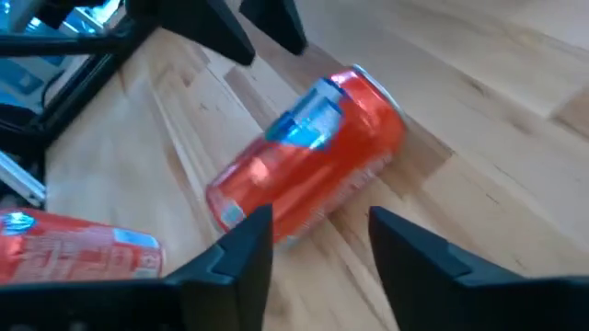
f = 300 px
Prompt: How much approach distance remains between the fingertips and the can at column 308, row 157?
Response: Approx. 52 mm.

